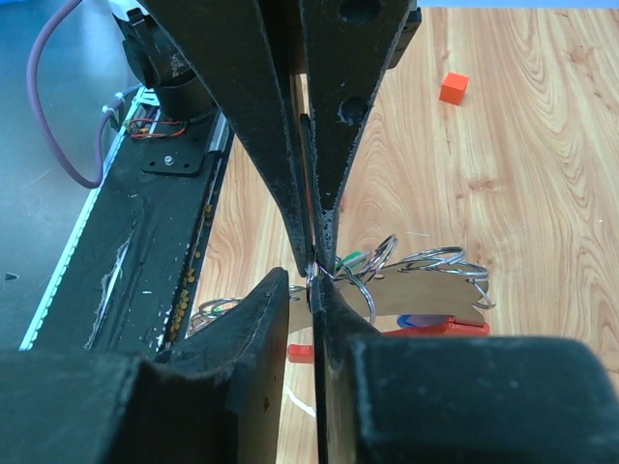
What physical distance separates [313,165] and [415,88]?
17.69 inches

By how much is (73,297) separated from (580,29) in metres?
0.711

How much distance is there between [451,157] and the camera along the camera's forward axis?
18.22 inches

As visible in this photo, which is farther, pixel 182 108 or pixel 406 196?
pixel 182 108

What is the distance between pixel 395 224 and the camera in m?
0.424

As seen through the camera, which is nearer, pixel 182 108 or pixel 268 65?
pixel 268 65

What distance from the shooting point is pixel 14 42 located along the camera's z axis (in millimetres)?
613

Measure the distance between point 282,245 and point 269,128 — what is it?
31.3cm

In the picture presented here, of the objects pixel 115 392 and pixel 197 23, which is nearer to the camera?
pixel 115 392

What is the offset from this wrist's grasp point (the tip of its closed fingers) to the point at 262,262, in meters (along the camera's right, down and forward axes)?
(-0.043, 0.013, 0.262)

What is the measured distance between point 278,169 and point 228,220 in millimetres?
324

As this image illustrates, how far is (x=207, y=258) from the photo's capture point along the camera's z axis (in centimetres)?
41.7

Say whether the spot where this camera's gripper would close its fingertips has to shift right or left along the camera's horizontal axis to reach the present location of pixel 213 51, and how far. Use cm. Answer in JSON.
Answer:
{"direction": "left", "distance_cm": 1.7}

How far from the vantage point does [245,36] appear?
8.4 cm

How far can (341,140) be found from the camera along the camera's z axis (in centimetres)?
11.3

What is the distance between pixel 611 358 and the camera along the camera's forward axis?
0.347m

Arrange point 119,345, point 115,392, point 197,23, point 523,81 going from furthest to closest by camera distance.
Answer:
point 523,81
point 119,345
point 197,23
point 115,392

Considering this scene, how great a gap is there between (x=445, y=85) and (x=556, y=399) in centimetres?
51.7

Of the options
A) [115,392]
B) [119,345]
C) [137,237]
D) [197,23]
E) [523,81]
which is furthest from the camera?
[523,81]

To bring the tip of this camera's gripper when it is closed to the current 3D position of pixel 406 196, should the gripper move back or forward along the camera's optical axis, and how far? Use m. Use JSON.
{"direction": "forward", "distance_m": 0.291}

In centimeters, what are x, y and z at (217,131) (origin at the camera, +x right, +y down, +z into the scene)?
(-10.9, -11.9, 49.4)

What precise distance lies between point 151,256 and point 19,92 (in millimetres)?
340

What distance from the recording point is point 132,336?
38.1cm

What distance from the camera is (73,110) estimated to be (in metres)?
0.531

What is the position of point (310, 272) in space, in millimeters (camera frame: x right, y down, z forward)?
(1, 15, 154)

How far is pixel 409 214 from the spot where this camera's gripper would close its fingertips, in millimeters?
302

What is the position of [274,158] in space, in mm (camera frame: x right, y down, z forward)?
(-10, -21, 119)
